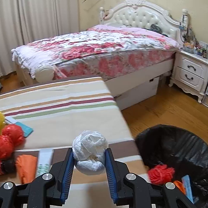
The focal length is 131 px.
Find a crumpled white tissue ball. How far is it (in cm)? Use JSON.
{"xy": [90, 150], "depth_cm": 11.0}
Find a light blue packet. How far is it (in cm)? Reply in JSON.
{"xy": [188, 186], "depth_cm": 22.8}
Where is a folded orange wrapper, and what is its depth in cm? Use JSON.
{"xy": [26, 169], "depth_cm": 16.0}
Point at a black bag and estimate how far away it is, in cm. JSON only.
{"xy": [187, 150], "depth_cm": 27.5}
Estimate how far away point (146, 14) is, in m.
1.46
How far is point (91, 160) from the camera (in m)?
0.11
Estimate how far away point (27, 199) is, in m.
0.06
